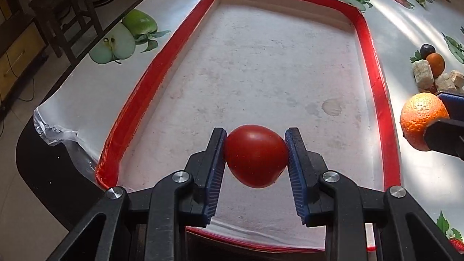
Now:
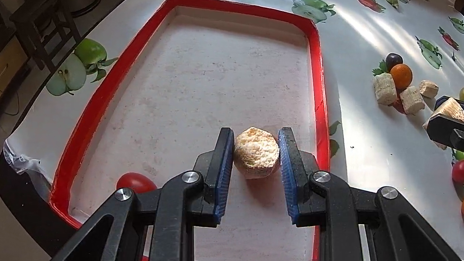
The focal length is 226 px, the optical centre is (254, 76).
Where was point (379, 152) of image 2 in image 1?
hidden
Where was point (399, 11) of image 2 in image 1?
[426, 9]
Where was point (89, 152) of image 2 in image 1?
[144, 121]
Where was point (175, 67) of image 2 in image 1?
[234, 42]
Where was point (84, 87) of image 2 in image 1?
[133, 56]
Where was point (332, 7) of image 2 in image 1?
[369, 0]
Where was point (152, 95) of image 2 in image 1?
[213, 66]
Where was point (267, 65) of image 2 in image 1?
[322, 45]
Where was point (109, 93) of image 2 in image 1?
[169, 61]
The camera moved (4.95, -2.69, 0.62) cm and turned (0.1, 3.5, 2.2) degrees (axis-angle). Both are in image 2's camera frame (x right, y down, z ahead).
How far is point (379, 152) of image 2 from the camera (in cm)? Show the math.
Match in image 1: hidden, so can't triangulate
Depth by eye ≈ 20.8 cm
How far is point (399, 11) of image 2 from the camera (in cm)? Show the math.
Match in image 1: (426, 9)
Lens distortion: too large to triangulate
Depth by eye ≈ 45.0 cm
